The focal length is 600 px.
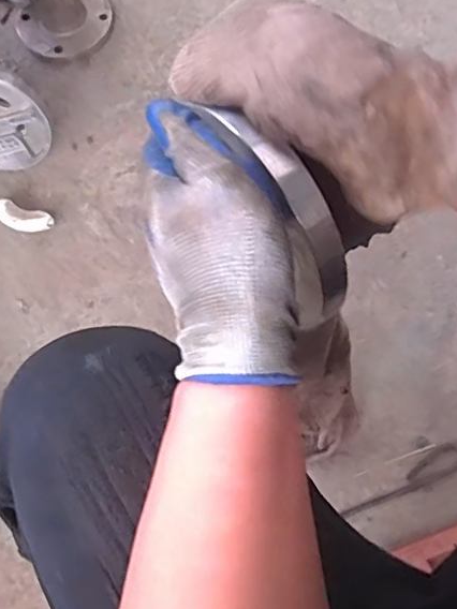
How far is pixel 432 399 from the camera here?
0.867 m

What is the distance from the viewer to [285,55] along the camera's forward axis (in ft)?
1.034

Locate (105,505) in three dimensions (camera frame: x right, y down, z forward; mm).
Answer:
(-64, 104, 319)

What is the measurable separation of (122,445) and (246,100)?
200mm

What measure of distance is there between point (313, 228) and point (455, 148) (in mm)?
87

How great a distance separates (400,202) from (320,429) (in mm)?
541

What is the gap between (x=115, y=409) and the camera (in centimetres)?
32.7

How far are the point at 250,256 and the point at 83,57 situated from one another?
897 millimetres

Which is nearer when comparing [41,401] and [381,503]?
[41,401]

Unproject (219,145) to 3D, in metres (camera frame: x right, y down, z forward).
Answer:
(-0.005, -0.080, 0.294)

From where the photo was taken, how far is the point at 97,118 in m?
1.008

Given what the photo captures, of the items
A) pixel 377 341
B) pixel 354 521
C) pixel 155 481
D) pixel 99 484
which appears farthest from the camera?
pixel 377 341

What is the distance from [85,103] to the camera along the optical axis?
101.2 cm

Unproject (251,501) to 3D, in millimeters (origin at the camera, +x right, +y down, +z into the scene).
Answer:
(10, 84, 268)

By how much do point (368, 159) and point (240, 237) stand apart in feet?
0.316

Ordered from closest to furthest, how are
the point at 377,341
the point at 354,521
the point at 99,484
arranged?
the point at 99,484, the point at 354,521, the point at 377,341

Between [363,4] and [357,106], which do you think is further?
[363,4]

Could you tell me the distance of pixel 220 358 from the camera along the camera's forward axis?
0.272 metres

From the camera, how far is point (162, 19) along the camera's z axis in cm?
103.5

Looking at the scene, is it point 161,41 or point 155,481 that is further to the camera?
point 161,41

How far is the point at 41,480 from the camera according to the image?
336 mm

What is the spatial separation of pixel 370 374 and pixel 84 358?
599mm

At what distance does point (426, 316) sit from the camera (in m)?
0.914
